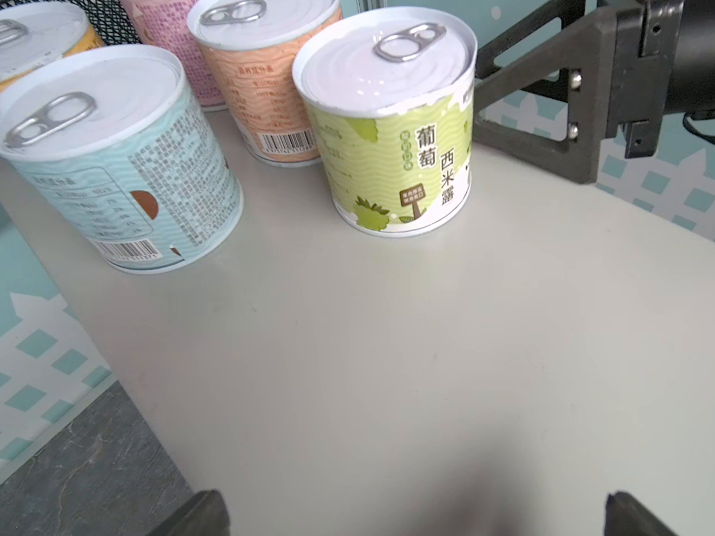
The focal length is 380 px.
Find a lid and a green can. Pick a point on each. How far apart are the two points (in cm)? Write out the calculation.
Lid: pixel (20, 37), depth ≈ 18.9 cm
Green can: pixel (386, 71), depth ≈ 15.1 cm
Difference across the image ≈ 18.9 cm
Depth difference = 18.9 − 15.1 = 3.8 cm
Total distance = √(difference across the image² + depth difference²) = √(18.9² + 3.8²) = 19.3 cm
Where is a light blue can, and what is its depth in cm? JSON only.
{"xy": [99, 127], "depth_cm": 14.4}
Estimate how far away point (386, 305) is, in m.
0.165
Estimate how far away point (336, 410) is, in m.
0.143
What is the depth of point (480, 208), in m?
0.192
